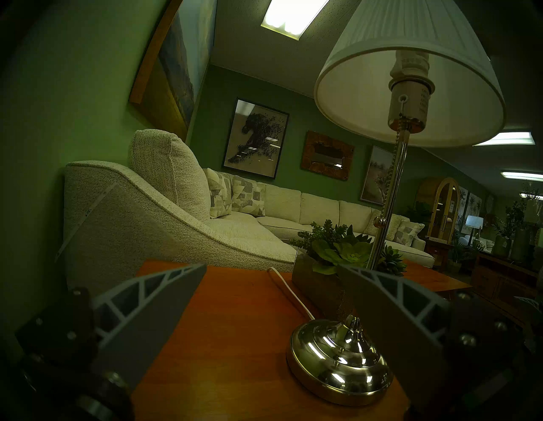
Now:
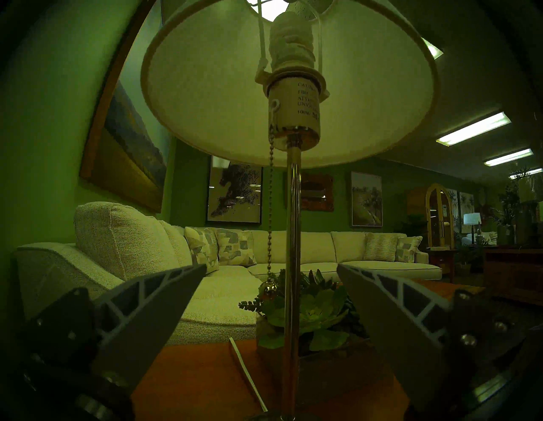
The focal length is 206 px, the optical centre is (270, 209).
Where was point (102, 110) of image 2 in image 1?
[159, 39]
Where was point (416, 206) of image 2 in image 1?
[426, 195]
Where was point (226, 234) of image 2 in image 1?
[241, 182]
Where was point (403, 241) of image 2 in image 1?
[405, 225]
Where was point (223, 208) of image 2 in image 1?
[240, 156]
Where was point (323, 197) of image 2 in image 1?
[339, 166]
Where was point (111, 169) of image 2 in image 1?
[155, 99]
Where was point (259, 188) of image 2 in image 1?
[276, 143]
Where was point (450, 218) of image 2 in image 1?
[454, 215]
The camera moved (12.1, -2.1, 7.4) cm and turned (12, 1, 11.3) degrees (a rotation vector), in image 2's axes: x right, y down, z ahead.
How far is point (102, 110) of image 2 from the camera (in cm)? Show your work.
Same point in image 1: (159, 39)
Lens distortion: too large to triangulate
Depth ≈ 73.6 cm
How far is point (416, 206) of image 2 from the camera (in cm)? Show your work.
Same point in image 1: (426, 195)
Lens distortion: too large to triangulate
Depth ≈ 378.2 cm
